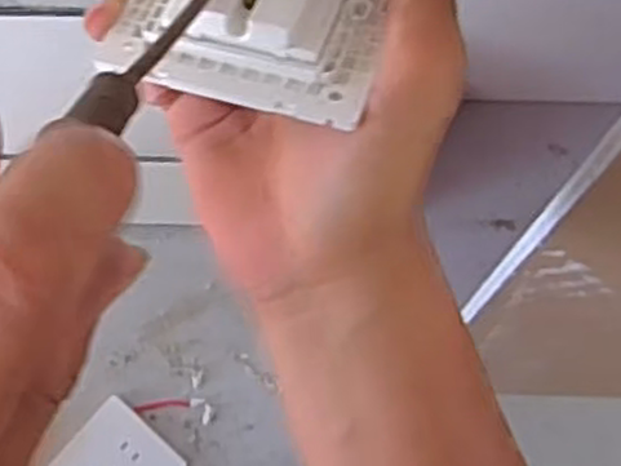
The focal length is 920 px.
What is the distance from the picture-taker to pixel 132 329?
2.462 ft

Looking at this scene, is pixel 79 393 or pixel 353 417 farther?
pixel 79 393

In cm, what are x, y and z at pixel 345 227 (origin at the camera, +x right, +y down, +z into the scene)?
(1.0, -0.2, 27.8)

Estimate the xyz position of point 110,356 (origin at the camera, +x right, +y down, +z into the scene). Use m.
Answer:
(-0.165, 0.102, 0.747)

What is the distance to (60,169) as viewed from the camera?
142 mm

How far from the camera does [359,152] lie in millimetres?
268

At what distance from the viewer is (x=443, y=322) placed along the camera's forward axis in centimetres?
30.8

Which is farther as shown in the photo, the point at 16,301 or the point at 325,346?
the point at 325,346

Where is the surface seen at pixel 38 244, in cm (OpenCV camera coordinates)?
(-4.1, 0.2, 13.4)

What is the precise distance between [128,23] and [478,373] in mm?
164

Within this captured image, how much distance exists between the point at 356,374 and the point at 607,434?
50.4 cm

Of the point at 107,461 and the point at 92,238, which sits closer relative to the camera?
the point at 92,238

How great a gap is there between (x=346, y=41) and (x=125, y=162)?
13.7 centimetres

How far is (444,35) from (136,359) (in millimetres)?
533

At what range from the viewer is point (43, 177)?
0.459ft

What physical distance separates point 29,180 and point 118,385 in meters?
0.631

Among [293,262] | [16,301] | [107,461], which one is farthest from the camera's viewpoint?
[107,461]

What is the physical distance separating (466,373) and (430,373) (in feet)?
0.055

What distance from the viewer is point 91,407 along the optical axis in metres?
0.746

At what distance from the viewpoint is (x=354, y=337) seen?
0.299 metres

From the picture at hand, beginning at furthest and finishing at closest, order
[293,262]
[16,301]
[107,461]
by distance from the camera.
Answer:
[107,461] > [293,262] > [16,301]

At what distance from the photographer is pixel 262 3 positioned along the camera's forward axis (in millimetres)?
271

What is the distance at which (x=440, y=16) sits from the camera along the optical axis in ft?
0.912
